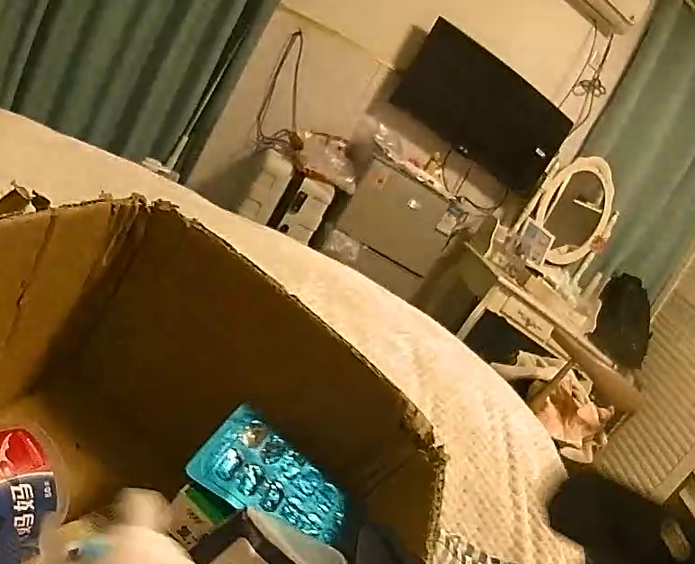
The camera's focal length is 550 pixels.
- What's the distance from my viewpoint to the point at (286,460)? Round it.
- About 28 cm.
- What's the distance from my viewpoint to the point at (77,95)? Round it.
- About 202 cm.
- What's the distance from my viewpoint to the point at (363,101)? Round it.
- About 217 cm.
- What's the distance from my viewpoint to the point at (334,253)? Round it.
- About 196 cm.
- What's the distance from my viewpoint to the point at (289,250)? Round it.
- About 65 cm.
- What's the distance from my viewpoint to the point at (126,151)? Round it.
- About 213 cm.
